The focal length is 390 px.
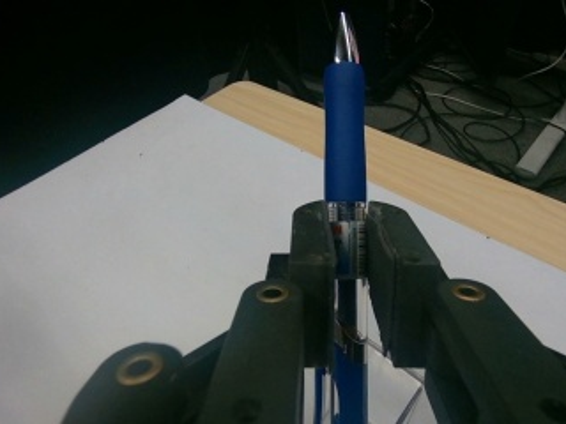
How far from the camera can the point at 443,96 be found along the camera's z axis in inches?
62.00

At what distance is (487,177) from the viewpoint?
1.222ft

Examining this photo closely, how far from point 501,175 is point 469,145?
0.578 ft

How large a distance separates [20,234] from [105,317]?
14.2cm

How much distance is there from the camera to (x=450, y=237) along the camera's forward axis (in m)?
0.30

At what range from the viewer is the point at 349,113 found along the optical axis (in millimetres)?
87

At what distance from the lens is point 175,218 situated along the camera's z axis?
36.0 cm

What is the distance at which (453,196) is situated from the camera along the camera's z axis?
1.177ft

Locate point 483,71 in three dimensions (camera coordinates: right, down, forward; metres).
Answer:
(0.758, -0.531, 1.389)

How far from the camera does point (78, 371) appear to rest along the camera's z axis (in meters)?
0.27

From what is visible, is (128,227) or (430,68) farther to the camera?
(430,68)

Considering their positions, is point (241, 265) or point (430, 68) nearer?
point (241, 265)

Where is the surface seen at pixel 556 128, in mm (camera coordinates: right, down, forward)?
(986, -304, 1306)

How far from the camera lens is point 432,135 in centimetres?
141.5

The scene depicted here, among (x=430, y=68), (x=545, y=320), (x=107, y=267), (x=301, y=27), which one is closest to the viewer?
(x=545, y=320)

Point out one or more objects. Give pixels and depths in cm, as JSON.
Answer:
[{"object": "blue pen", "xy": [342, 133], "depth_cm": 8.7}]

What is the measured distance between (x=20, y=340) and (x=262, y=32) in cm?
133.9

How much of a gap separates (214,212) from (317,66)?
1286 mm
